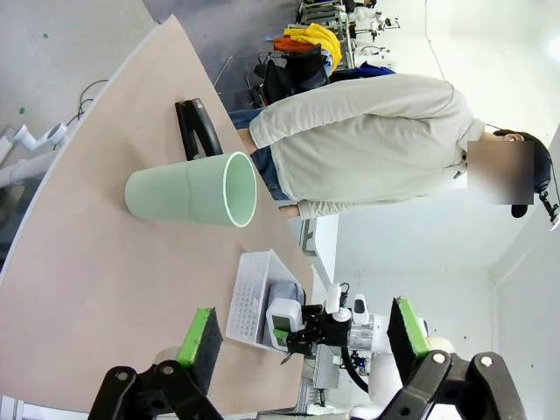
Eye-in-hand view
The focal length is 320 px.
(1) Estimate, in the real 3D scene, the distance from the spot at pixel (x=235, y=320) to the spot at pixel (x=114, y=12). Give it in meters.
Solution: 1.657
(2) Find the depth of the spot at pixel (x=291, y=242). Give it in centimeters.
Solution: 109.6
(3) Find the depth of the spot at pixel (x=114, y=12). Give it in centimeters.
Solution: 122.7
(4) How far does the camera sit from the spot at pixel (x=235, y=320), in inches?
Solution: 25.4
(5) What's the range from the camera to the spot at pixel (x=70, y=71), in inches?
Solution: 41.7
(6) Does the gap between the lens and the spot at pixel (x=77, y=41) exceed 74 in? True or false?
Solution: false
